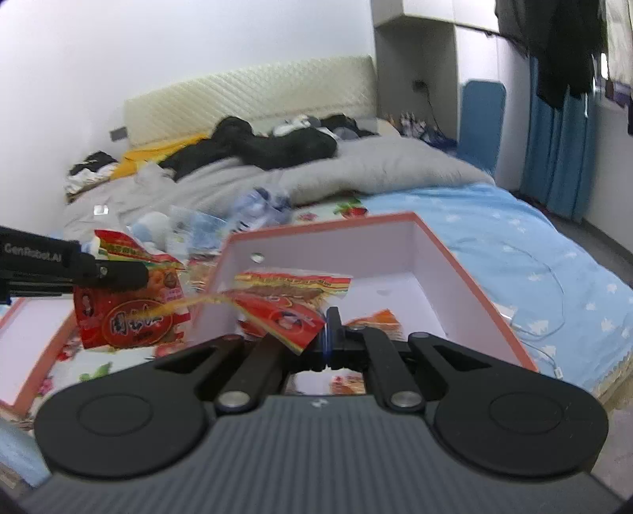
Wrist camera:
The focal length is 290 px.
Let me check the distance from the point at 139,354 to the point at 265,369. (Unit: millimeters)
436 mm.
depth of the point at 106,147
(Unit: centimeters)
177.4 cm.
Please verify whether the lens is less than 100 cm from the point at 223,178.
Yes.
